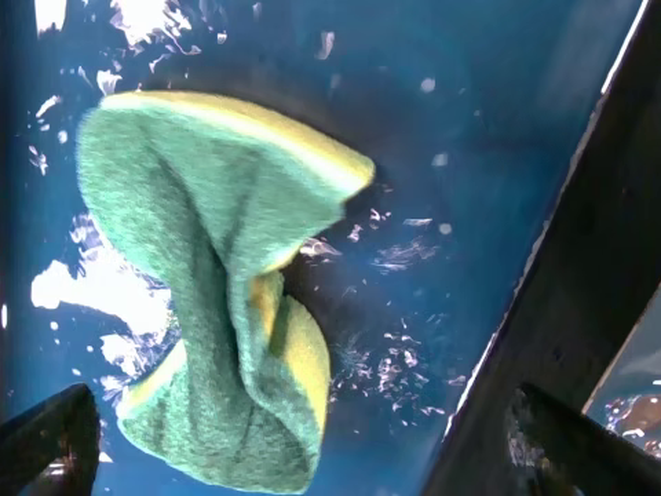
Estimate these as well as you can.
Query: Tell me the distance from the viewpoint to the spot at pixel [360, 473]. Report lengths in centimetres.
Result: About 18.0 cm
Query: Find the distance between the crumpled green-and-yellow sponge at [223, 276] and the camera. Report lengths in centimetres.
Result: About 10.9 cm
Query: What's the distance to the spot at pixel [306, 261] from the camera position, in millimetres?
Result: About 146 mm
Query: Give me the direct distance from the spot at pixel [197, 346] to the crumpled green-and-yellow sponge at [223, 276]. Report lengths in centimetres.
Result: About 2.1 cm
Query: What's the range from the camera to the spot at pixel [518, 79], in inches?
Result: About 5.0 in
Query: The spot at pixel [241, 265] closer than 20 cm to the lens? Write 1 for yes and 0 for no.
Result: 1
